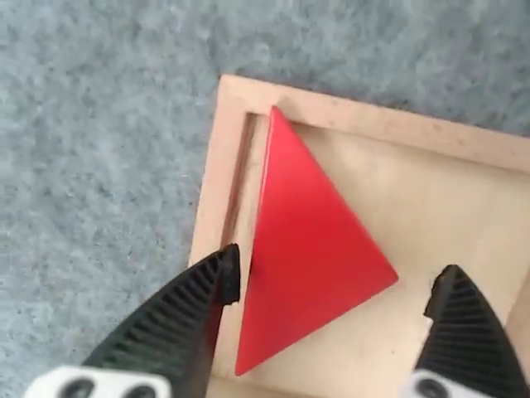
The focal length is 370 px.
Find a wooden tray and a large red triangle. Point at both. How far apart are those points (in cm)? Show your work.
Wooden tray: pixel (436, 188), depth ~ 12.5 cm
Large red triangle: pixel (317, 265), depth ~ 11.7 cm
Gap across the image ~ 4.7 cm
Depth gap = 12.5 - 11.7 = 0.8 cm
Total distance = sqrt(gap across the image**2 + depth gap**2) = sqrt(4.7**2 + 0.8**2) = 4.8 cm
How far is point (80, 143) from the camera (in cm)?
14.1
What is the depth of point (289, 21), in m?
0.124
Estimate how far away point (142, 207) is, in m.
0.143
